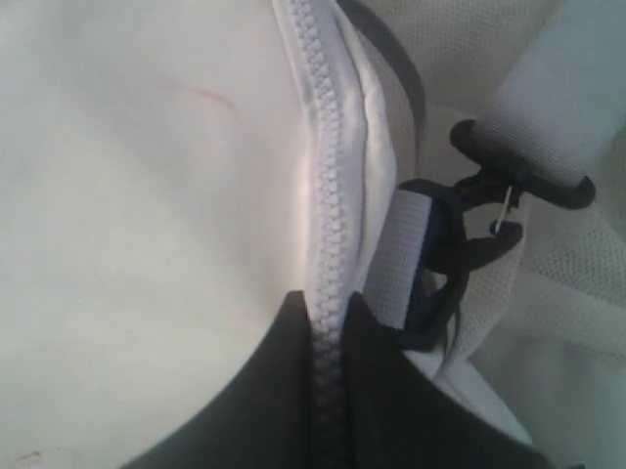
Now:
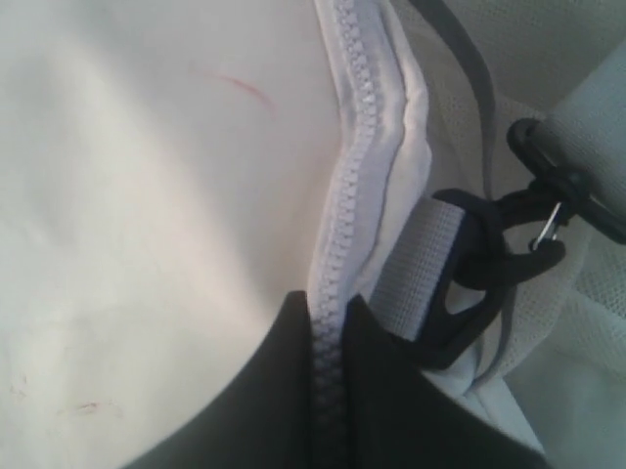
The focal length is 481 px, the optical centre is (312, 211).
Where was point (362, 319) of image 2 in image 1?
on the gripper
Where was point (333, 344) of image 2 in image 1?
on the gripper
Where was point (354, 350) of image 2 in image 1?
on the gripper
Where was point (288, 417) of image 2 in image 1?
on the gripper
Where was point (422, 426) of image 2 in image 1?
on the gripper
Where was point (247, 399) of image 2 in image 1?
on the gripper
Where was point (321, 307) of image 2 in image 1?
moved
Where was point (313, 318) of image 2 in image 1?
moved
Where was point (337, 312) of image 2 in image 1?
moved
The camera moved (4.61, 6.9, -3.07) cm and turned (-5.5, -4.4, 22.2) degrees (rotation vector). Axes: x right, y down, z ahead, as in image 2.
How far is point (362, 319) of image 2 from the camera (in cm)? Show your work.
Match in image 1: it moves with the camera, so can't triangulate
Estimated depth ≈ 10.1 cm
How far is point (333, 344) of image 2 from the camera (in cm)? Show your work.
Match in image 1: it moves with the camera, so can't triangulate
Estimated depth ≈ 9.5 cm
